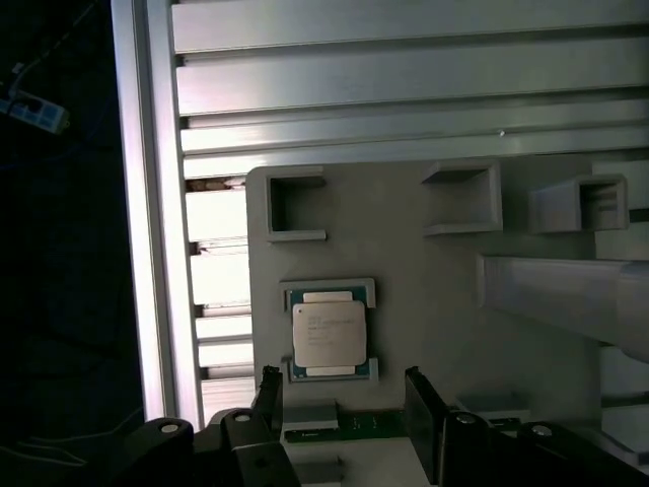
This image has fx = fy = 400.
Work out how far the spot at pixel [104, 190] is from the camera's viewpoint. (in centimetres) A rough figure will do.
roughly 107 cm
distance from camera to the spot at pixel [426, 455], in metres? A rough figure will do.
roughly 0.12 m
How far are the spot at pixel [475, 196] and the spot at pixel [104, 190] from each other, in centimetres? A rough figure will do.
roughly 108 cm
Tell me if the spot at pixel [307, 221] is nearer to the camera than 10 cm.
no
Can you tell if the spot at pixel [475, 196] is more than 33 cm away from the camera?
no
